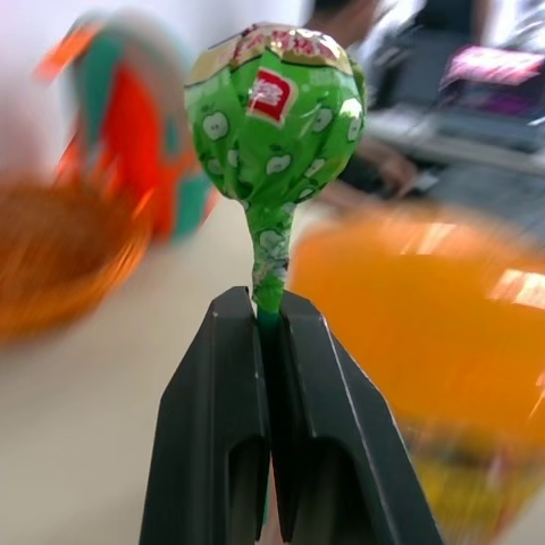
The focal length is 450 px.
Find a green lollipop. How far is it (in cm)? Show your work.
Position in the image: (275, 95)
Opposite edges: (218, 188), (361, 132)
Size in pixels = √((361 − 218)² + (188 − 132)²) = 154 px
Physical size ≈ 2.8 cm
Depth = focal length × physical size ÷ size in pixels = 450 × 2.8 ÷ 154 = 8.2 cm
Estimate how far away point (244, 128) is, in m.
0.080
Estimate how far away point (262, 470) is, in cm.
6.1
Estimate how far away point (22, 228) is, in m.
0.498
